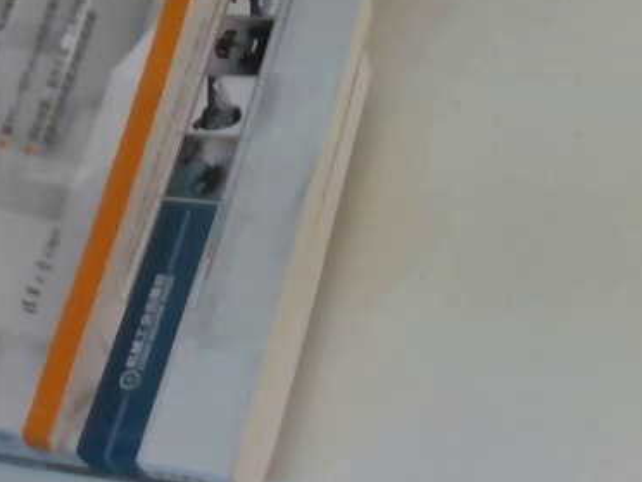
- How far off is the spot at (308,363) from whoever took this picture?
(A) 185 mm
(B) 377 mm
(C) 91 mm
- B
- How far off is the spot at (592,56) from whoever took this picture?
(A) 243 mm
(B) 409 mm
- B
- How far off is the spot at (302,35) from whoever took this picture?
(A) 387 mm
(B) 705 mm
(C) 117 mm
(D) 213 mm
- A
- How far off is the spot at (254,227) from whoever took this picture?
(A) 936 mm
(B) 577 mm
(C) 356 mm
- C
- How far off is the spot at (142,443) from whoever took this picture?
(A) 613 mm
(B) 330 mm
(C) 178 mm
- B
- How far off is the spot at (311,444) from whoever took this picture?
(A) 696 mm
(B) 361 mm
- B
